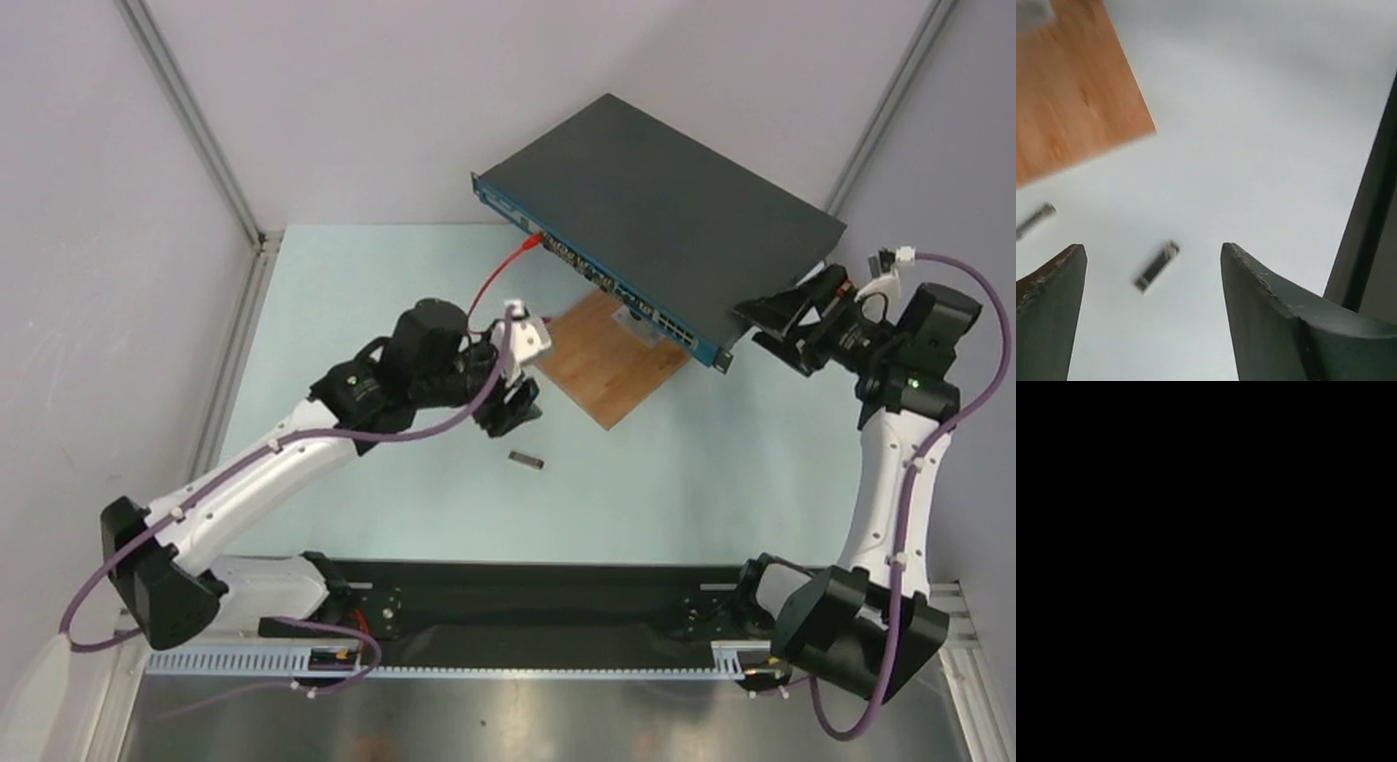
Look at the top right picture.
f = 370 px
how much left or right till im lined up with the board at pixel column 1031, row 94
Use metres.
0.137 m left.
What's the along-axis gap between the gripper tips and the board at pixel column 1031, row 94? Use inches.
Roughly 11.0 in.
